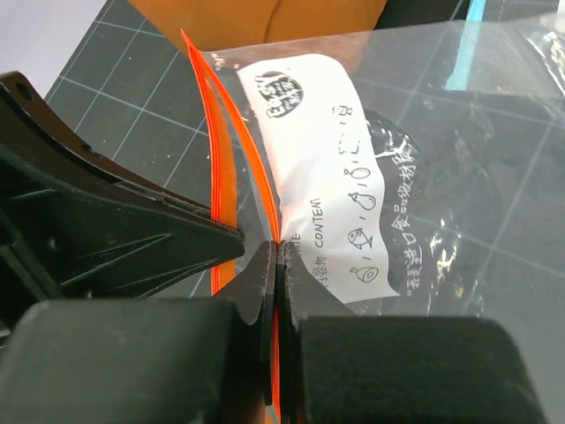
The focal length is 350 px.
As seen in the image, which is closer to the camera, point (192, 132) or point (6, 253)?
point (6, 253)

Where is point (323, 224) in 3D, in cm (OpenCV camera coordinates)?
(1.6, 0.5, 13.8)

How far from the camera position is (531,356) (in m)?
0.225

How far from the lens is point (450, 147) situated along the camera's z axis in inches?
11.02

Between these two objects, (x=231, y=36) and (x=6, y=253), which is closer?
(x=6, y=253)

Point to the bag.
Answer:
(424, 177)

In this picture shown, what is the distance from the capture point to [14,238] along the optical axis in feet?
0.402

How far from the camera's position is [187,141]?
1.308 ft

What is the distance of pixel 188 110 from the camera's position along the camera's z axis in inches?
16.26

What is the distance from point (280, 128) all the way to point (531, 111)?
23.8 centimetres

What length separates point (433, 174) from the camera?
27.8 centimetres

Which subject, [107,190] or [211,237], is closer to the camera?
[107,190]

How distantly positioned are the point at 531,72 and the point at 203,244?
0.960 feet

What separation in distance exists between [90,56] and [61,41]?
0.244 ft

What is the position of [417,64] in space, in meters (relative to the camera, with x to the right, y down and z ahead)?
(0.121, -0.133, 0.311)

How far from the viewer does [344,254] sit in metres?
0.141

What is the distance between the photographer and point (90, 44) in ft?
1.778

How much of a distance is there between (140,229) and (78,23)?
58.7 cm
